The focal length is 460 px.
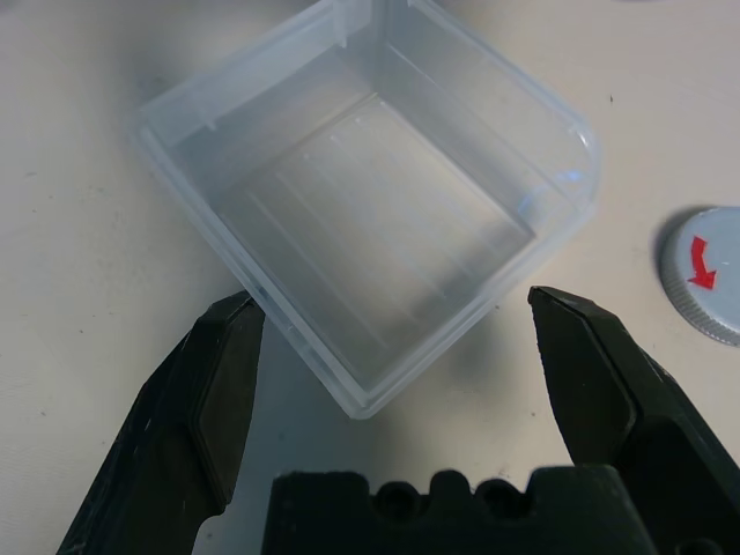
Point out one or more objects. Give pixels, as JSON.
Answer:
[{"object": "separate grey round cap", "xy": [710, 272]}, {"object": "box", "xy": [370, 195]}]

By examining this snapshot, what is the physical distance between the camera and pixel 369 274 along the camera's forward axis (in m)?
0.163

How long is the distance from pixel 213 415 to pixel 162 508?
1.8 cm

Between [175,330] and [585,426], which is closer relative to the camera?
[585,426]

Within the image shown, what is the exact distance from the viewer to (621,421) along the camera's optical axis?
79 millimetres

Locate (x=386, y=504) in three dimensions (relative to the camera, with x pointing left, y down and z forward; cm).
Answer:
(-0.3, 3.1, 6.2)

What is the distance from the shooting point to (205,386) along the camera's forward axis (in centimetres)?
8.7

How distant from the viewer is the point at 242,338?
11.1cm

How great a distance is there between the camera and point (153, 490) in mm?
73

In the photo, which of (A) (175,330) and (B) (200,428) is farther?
(A) (175,330)

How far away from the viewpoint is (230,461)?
0.096m

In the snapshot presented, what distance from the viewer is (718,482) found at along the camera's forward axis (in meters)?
0.063

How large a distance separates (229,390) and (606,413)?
0.251 feet

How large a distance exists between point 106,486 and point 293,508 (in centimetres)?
3.2

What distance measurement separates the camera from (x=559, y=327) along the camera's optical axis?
0.107 meters

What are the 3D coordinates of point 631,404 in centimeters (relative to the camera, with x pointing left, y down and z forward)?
(-4.7, 2.2, 7.7)

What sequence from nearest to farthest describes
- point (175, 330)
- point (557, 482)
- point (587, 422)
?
point (557, 482) < point (587, 422) < point (175, 330)

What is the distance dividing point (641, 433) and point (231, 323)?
8.5 cm
